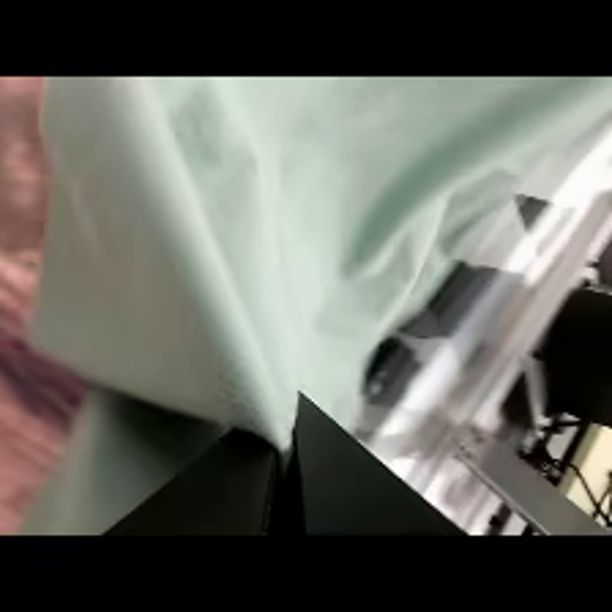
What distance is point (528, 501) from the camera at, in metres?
0.522 metres
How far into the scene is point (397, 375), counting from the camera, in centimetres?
51.9 centimetres
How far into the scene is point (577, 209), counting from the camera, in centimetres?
65.8 centimetres
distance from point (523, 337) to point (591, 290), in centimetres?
9.5 centimetres
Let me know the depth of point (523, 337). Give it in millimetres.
629 millimetres
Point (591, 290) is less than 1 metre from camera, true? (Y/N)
Y
